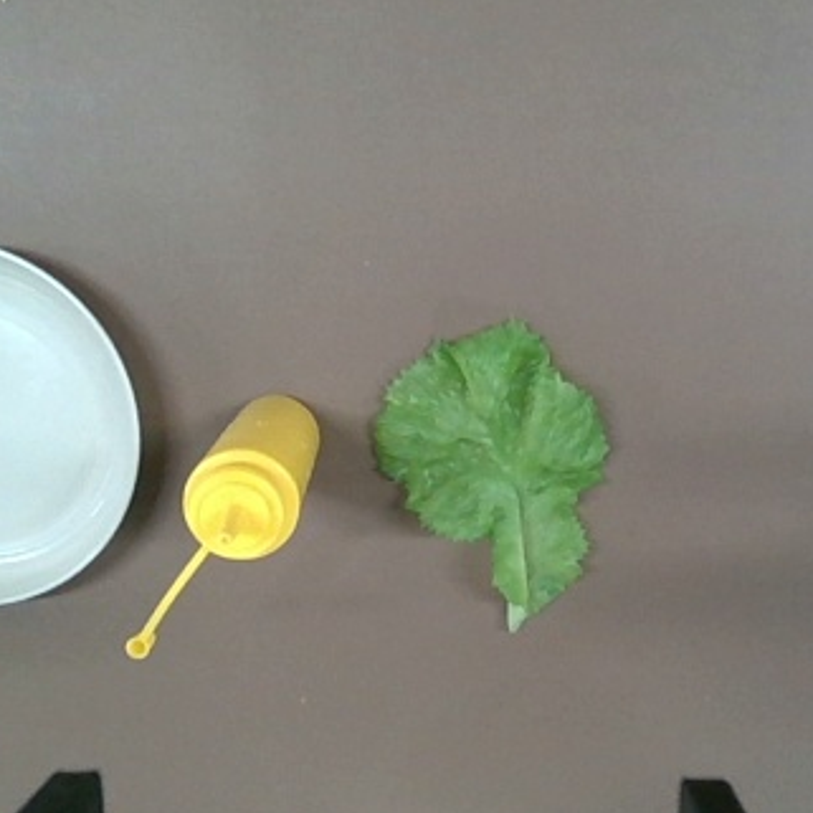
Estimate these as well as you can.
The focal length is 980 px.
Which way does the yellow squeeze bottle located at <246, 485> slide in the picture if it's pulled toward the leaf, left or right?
Right
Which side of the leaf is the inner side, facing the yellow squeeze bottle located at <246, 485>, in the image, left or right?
Left
